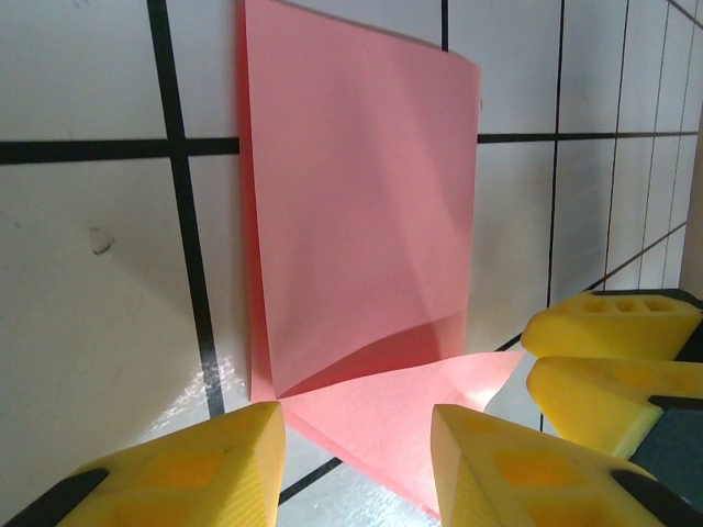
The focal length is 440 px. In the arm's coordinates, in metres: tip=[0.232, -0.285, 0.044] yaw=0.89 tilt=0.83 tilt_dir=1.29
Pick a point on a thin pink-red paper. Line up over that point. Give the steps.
Thin pink-red paper: at (359, 115)
Spot straight below the gripper: (266, 378)
Gap right in the image ≈ 0.035 m
Gap up in the image ≈ 0.071 m
Image right, in the arm's axes = (cos(yaw), sin(yaw)) = (cos(0.89), sin(0.89)) = (0.629, 0.777)
Image up, in the arm's axes = (-sin(yaw), cos(yaw)) = (-0.777, 0.629)
Move = gap right × image right + gap up × image up = 0.035 × (0.629, 0.777) + 0.071 × (-0.777, 0.629) = (-0.033, 0.072) m
Goal = tip + move = (0.232, -0.285) + (-0.033, 0.072) = (0.199, -0.213) m
Distance to move = √((-0.033)² + 0.072²) = 0.079 m
Lined up already (within 0.02 m)? 0.079 ≥ 0.02, so no
